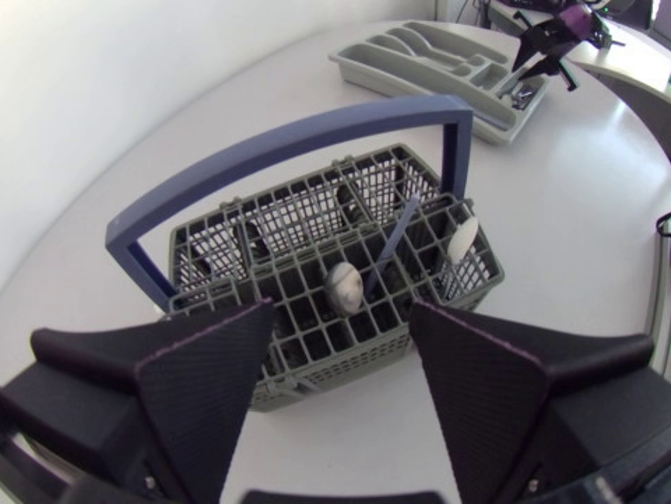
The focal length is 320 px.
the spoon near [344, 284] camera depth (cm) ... 17.7
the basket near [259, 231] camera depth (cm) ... 24.3
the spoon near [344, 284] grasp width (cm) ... 2.2
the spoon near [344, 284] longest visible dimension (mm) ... 31
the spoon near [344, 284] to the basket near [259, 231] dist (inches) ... 3.9
